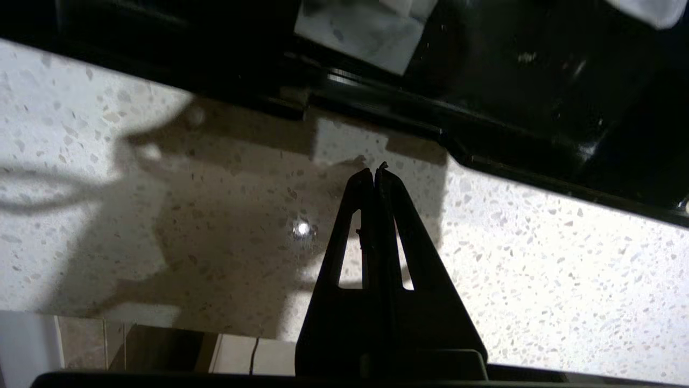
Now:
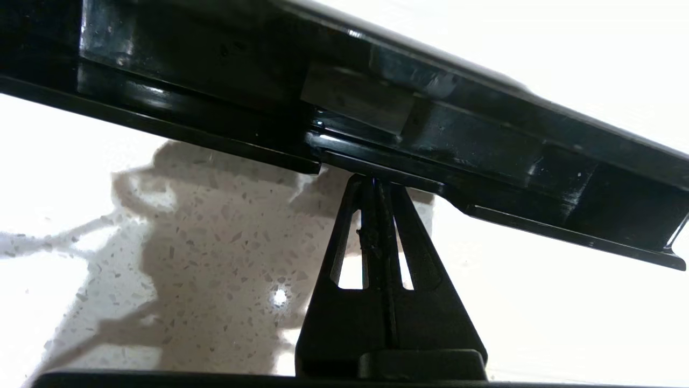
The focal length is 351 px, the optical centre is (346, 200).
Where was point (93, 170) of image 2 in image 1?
out of view
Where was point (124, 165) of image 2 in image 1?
out of view
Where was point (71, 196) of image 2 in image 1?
out of view
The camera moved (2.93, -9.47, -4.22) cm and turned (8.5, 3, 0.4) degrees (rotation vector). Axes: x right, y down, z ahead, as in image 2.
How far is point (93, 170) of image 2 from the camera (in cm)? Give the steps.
In image 1: out of view, so can't triangulate
Depth by eye ≈ 13.4 cm
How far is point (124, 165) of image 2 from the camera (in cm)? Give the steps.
In image 1: out of view, so can't triangulate
Depth by eye ≈ 13.6 cm
